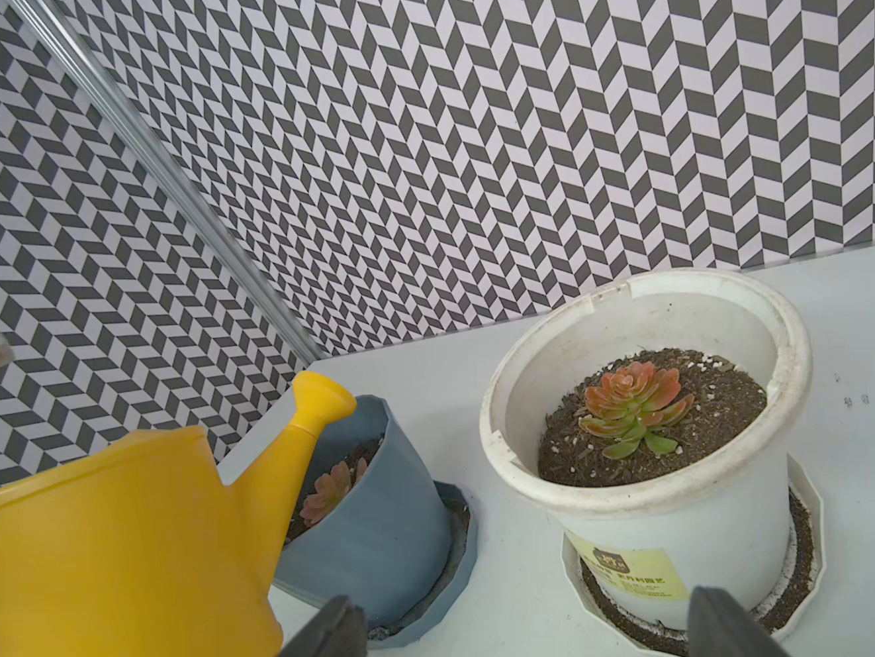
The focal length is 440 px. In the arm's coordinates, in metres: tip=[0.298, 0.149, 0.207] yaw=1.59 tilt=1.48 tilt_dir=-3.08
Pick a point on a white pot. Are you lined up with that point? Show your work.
White pot: at (642, 496)
Spot straight below the gripper: below the image
Offset right in the image ≈ 0.033 m
Offset up in the image ≈ 0.066 m
Image right, in the arm's axes = (cos(yaw), sin(yaw)) = (cos(1.59), sin(1.59)) = (-0.019, 1.000)
Image up, in the arm's axes = (-sin(yaw), cos(yaw)) = (-1.000, -0.019)
Move = offset right · image right + offset up · image up = 0.033 · (-0.019, 1.000) + 0.066 · (-1.000, -0.019) = (-0.067, 0.032) m
Target = tip + move = (0.298, 0.149) + (-0.067, 0.032) = (0.231, 0.181) m
Distance to move = √((-0.067)² + 0.032²) = 0.074 m
Lined up (within 0.02 m)? 0.074 ≥ 0.02, so no
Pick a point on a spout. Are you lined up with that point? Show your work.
Spout: at (310, 411)
Spot straight below the gripper: below the image
Offset right in the image ≈ -0.151 m
Offset up in the image ≈ 0.172 m
Image right, in the arm's axes = (cos(yaw), sin(yaw)) = (cos(1.59), sin(1.59)) = (-0.019, 1.000)
Image up, in the arm's axes = (-sin(yaw), cos(yaw)) = (-1.000, -0.019)
Move = offset right · image right + offset up · image up = -0.151 · (-0.019, 1.000) + 0.172 · (-1.000, -0.019) = (-0.169, -0.154) m
Target = tip + move = (0.298, 0.149) + (-0.169, -0.154) = (0.129, -0.005) m
Distance to move = √((-0.169)² + (-0.154)²) = 0.229 m
Lined up (within 0.02 m)? 0.229 ≥ 0.02, so no
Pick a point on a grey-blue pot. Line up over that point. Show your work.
Grey-blue pot: at (381, 542)
Spot straight below the gripper: below the image
Offset right in the image ≈ -0.140 m
Offset up in the image ≈ 0.135 m
Image right, in the arm's axes = (cos(yaw), sin(yaw)) = (cos(1.59), sin(1.59)) = (-0.019, 1.000)
Image up, in the arm's axes = (-sin(yaw), cos(yaw)) = (-1.000, -0.019)
Move = offset right · image right + offset up · image up = -0.140 · (-0.019, 1.000) + 0.135 · (-1.000, -0.019) = (-0.132, -0.143) m
Target = tip + move = (0.298, 0.149) + (-0.132, -0.143) = (0.166, 0.006) m
Distance to move = √((-0.132)² + (-0.143)²) = 0.195 m
Lined up to begin with (within 0.02 m)? 0.195 ≥ 0.02, so no
